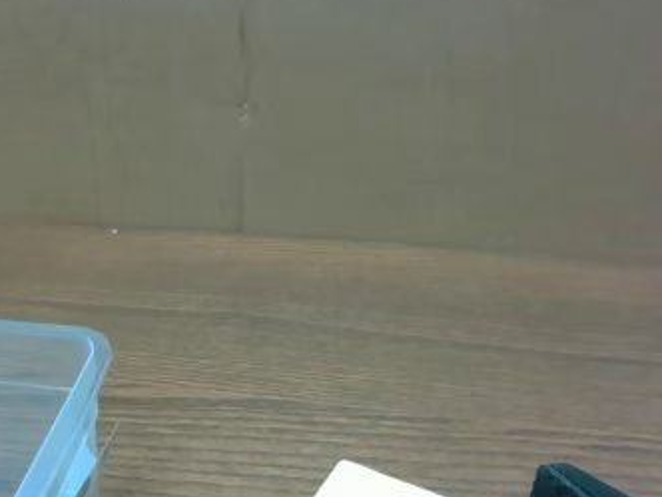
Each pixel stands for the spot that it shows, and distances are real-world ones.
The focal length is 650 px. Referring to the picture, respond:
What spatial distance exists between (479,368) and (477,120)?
23.6 cm

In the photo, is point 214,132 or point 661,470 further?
point 214,132

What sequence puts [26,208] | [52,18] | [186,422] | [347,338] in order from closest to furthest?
[186,422]
[347,338]
[52,18]
[26,208]

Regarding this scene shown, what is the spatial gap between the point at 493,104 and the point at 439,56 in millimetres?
63

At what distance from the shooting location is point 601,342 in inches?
19.87

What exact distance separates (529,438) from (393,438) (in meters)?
0.078

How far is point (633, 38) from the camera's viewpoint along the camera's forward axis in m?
0.568

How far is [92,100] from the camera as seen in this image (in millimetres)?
594

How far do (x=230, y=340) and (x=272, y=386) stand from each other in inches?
2.43

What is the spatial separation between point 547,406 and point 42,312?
0.364 m

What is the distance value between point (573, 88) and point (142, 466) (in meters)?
0.461

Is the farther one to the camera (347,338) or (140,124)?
(140,124)

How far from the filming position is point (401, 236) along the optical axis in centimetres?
64.3

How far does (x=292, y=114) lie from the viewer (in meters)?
0.598

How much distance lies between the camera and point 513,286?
0.576m

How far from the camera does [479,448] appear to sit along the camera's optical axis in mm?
386

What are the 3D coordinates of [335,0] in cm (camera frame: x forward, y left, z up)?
(55.8, -0.2, 20.8)

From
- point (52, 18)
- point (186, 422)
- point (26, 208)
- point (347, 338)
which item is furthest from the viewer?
point (26, 208)

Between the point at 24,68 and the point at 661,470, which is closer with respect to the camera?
the point at 661,470

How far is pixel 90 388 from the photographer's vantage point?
10.08 inches

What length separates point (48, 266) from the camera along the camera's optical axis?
1.808 feet

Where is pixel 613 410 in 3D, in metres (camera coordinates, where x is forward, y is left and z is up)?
(0.431, -0.169, -0.099)

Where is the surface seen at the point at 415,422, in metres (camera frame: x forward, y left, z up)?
(0.403, -0.049, -0.105)
